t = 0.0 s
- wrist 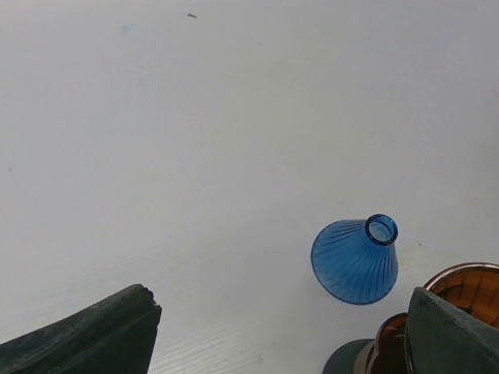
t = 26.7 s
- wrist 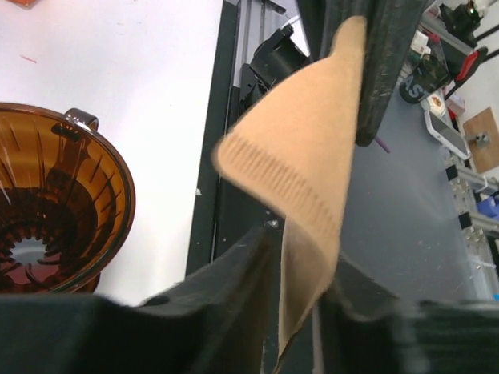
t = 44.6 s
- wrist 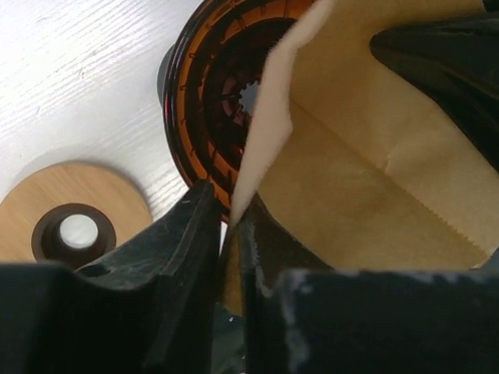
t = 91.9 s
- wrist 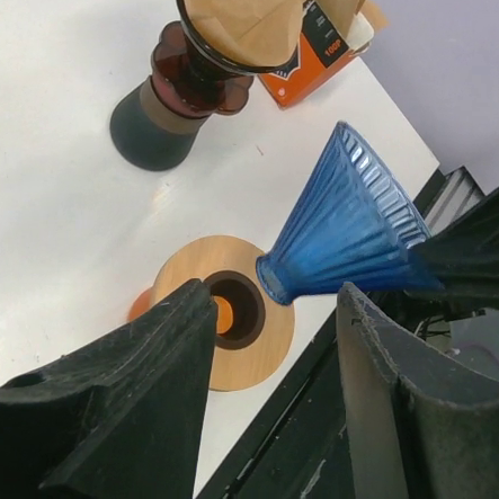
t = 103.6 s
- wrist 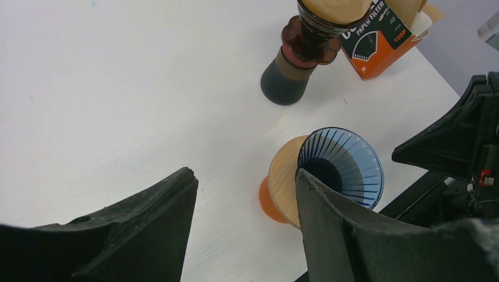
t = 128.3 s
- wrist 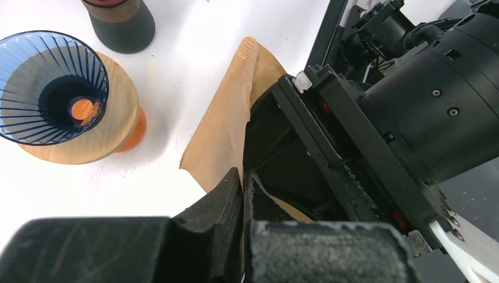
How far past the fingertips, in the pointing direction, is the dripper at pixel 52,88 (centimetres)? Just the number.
11.4
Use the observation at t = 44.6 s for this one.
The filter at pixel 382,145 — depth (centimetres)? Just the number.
15.6
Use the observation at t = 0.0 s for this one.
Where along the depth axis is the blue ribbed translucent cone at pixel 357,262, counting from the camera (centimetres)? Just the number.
42.4
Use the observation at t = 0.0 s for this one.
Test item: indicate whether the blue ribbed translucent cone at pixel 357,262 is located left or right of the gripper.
right
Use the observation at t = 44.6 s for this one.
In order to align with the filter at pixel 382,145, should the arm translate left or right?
right
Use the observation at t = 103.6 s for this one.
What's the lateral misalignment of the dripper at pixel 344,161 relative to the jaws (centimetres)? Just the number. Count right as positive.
+11.1
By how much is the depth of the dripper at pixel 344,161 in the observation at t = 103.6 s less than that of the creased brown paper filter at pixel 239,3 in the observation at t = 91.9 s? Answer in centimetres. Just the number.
7.1
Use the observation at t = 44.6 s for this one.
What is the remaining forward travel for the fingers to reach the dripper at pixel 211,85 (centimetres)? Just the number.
3.9
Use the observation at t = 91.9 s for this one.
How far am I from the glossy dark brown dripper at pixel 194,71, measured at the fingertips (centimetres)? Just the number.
32.3
